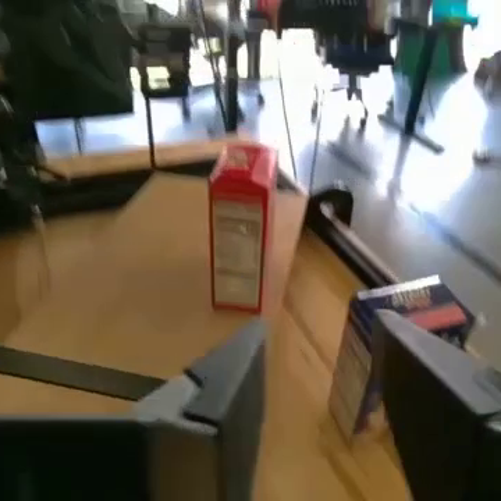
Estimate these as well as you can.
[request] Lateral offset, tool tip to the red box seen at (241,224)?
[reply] Left: 1.5 in
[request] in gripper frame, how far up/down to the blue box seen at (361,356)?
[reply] Down: 4.4 in
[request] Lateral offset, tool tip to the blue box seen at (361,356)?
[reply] Right: 1.7 in
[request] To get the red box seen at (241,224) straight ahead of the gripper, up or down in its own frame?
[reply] Down
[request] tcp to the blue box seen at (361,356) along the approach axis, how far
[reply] ~6.1 in
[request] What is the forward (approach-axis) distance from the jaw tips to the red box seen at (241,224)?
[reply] ~8.6 in
